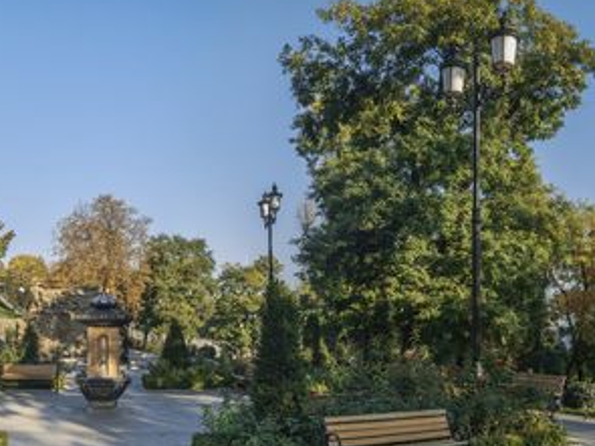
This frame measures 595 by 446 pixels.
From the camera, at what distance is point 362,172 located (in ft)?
79.9

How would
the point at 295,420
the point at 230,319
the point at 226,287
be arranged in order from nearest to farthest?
the point at 295,420
the point at 230,319
the point at 226,287

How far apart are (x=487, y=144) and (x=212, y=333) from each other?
3668cm

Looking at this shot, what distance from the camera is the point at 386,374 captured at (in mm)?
12709

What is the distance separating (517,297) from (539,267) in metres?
1.44

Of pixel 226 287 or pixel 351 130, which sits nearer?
pixel 351 130

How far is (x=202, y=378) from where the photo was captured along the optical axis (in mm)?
28302

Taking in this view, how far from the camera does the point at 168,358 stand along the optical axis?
3002 cm

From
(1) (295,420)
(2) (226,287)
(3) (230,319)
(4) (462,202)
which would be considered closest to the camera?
(1) (295,420)

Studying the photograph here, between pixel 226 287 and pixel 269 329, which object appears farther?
pixel 226 287

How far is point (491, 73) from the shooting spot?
80.0ft

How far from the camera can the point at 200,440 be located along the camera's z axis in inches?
469

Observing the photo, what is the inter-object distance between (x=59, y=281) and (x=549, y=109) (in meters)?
41.7

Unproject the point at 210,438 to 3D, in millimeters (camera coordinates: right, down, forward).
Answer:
(-1285, 3162, 11859)

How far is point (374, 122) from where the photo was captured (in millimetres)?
26201

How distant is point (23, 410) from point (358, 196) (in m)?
11.3

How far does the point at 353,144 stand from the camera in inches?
1035

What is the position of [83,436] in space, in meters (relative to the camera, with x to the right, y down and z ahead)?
(-3.83, 3.83, 14.21)

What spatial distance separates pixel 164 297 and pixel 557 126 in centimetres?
3797

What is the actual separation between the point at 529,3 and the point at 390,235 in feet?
27.3

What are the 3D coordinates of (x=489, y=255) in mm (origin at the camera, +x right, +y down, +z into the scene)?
(5109, 881, 22993)

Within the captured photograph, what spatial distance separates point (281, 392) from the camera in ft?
39.1
